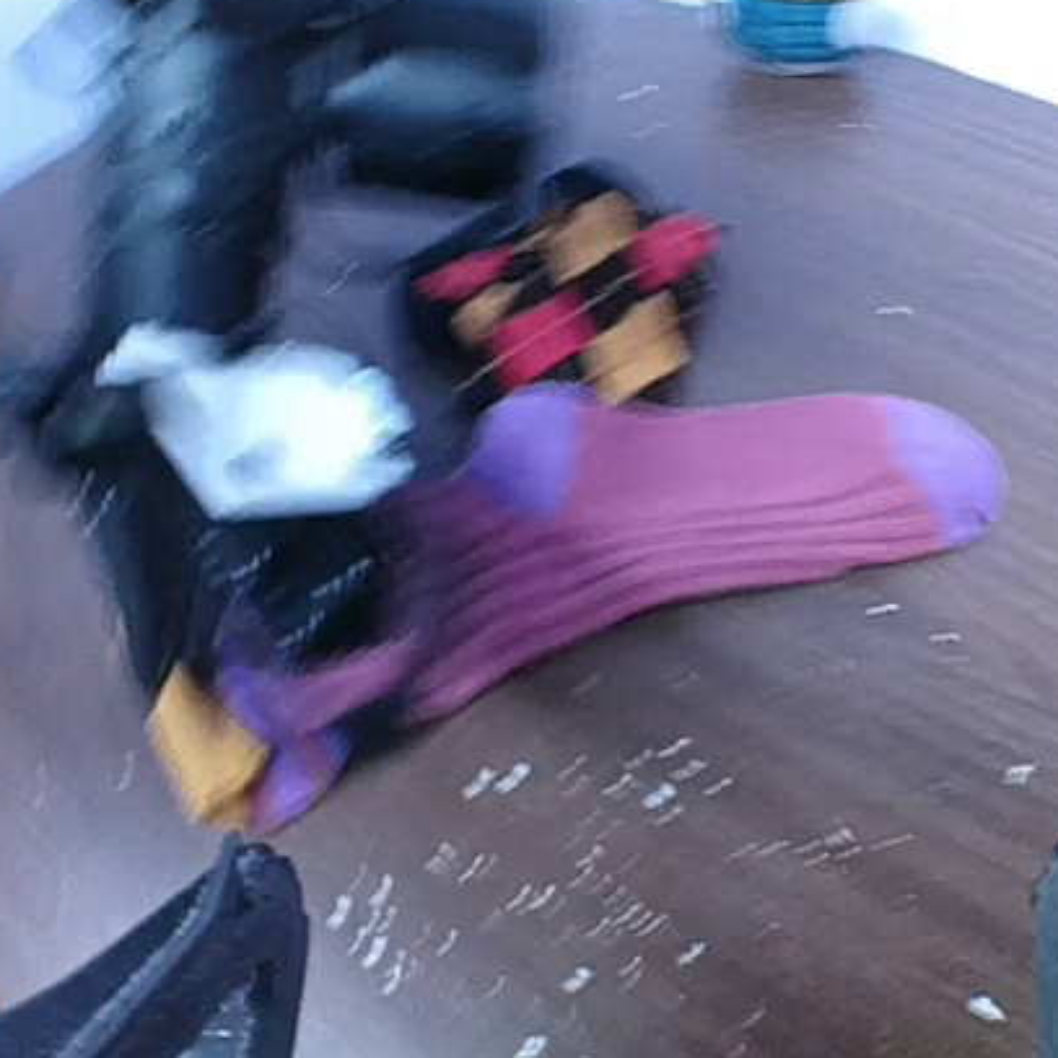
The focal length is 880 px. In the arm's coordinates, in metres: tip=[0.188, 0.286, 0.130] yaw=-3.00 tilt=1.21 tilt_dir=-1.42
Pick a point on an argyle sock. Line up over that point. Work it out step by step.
Argyle sock: pixel (561, 296)
Spot straight below the gripper: (682, 1026)
Offset right in the image ≈ -0.042 m
Offset up in the image ≈ 0.263 m
Image right, in the arm's axes = (cos(yaw), sin(yaw)) = (cos(-3.00), sin(-3.00)) = (-0.990, -0.141)
Image up, in the arm's axes = (-sin(yaw), cos(yaw)) = (0.141, -0.990)
Move = offset right × image right + offset up × image up = -0.042 × (-0.990, -0.141) + 0.263 × (0.141, -0.990) = (0.079, -0.254) m
New position = tip + move = (0.188, 0.286) + (0.079, -0.254) = (0.267, 0.032) m
Distance to move = √(0.079² + (-0.254)²) = 0.266 m
Lined up before moving (within 0.02 m)? 0.266 ≥ 0.02, so no
